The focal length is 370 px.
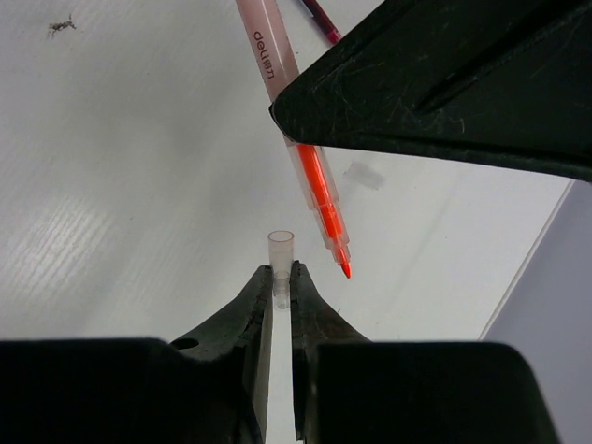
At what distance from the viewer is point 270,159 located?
0.959 ft

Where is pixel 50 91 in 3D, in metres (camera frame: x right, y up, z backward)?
(-0.139, 0.074, -0.208)

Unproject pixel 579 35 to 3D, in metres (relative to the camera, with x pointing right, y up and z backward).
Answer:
(0.057, 0.038, -0.074)

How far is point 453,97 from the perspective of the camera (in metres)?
0.084

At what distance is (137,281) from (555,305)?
0.584 metres

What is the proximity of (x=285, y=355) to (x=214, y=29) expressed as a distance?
0.831ft

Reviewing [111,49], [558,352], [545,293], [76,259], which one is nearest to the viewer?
[111,49]

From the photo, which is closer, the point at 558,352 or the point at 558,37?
the point at 558,37

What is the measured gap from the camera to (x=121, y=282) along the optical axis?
0.258 metres

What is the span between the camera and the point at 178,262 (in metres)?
0.276

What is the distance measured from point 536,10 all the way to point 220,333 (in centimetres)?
9.4

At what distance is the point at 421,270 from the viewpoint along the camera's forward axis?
43.8 centimetres

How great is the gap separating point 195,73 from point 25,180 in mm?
122

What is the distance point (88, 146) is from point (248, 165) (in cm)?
10.8

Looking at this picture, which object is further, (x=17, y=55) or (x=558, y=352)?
(x=558, y=352)

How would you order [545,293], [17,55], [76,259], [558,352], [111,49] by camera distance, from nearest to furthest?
[17,55]
[111,49]
[76,259]
[558,352]
[545,293]

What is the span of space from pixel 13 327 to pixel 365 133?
256 millimetres

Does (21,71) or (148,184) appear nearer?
(21,71)

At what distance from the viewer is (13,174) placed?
210 millimetres

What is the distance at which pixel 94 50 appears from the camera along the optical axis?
8.40 inches

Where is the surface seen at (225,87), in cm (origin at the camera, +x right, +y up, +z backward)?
(-4.9, 9.4, -25.8)

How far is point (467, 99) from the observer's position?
84 millimetres

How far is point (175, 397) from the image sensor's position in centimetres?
3.3
